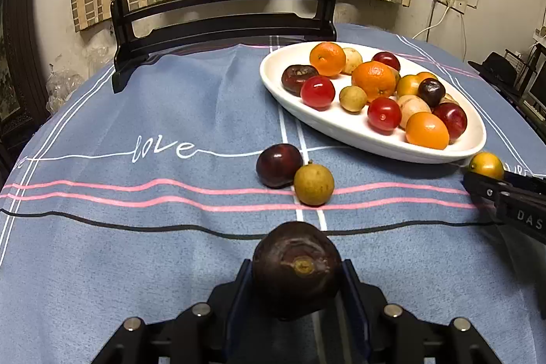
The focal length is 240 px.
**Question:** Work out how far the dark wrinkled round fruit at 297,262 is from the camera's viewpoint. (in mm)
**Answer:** 105 millimeters

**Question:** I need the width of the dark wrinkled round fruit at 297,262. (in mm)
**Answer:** 43 millimeters

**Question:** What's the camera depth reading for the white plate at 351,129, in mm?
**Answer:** 149 millimeters

